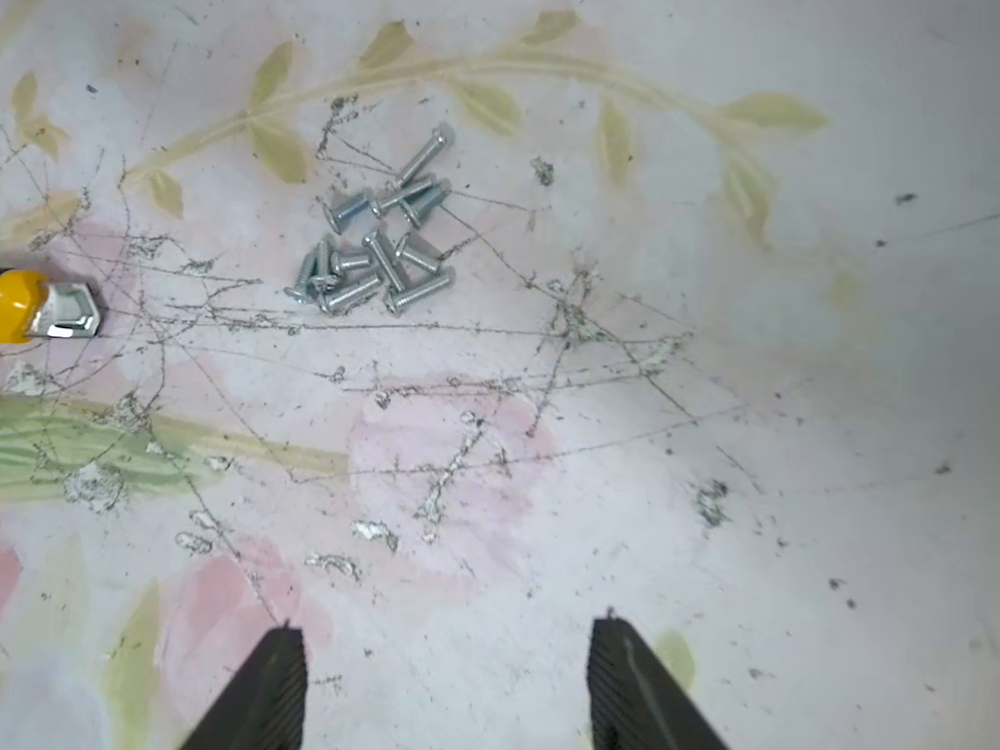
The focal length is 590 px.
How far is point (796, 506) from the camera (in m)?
0.177
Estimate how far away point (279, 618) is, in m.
0.215
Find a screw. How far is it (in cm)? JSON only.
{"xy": [400, 301], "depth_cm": 20.2}
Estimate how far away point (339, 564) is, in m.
0.210
